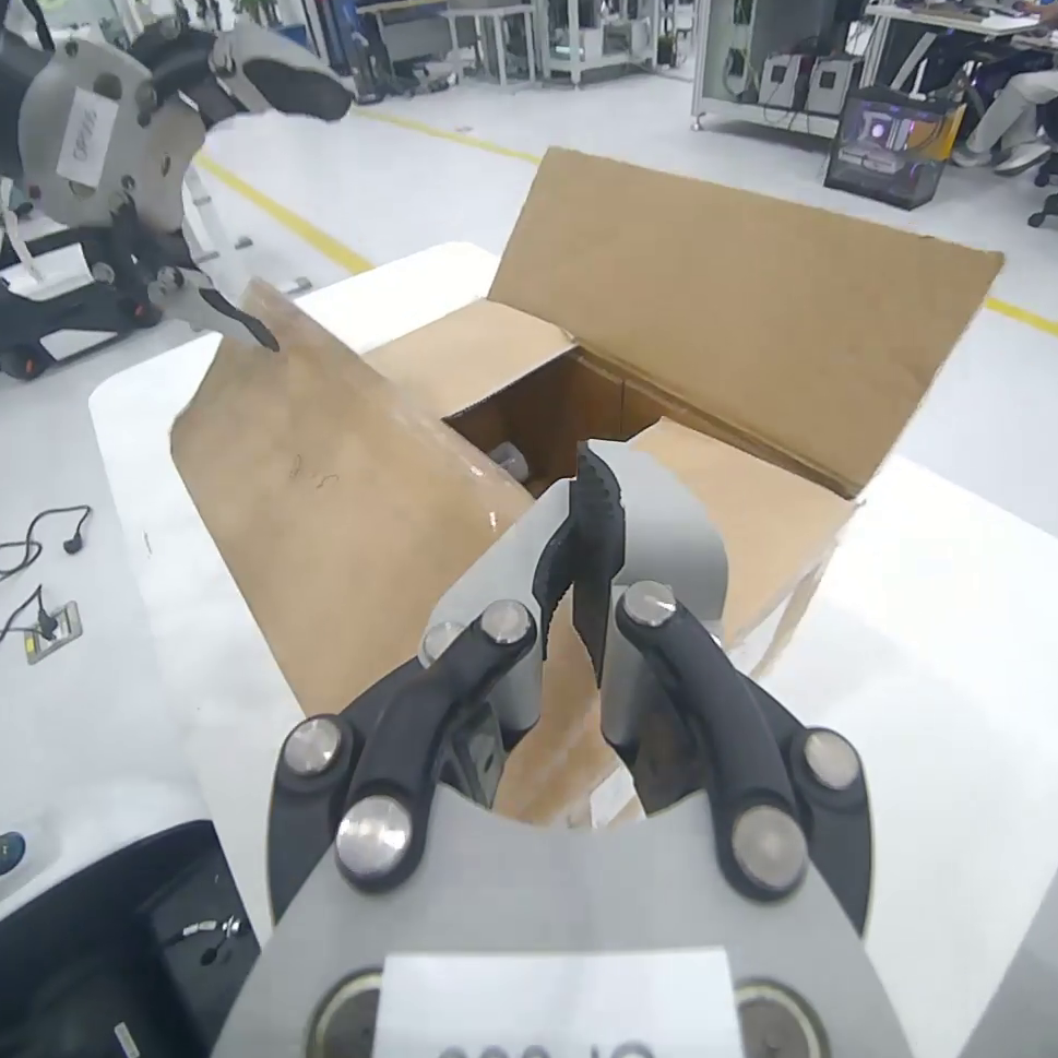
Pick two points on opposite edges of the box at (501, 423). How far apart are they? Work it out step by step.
Physical span ≈ 39.1 cm
Endpoints: (175, 458), (934, 377)
Apparent span = √((934 − 175)² + (458 − 377)²) = 763 px
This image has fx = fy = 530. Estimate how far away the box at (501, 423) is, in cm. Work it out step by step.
Distance from the camera = focal length × physical span ÷ apparent span = 530 × 39.1 ÷ 763 = 27.2 cm
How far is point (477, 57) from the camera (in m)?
4.838
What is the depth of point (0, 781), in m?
0.927
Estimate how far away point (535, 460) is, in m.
0.473
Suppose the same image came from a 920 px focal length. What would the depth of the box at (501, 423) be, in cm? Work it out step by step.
Distance from the camera = focal length × physical span ÷ apparent span = 920 × 39.1 ÷ 763 = 47.1 cm
